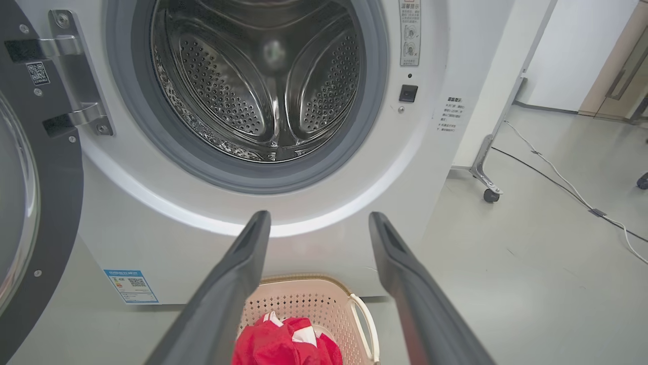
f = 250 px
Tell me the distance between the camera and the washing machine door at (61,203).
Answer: 25.9 centimetres
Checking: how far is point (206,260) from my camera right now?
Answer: 43.4 centimetres
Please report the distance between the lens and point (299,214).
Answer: 42.9 centimetres
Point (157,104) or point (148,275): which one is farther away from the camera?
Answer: Point (148,275)
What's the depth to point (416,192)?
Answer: 41.2 centimetres
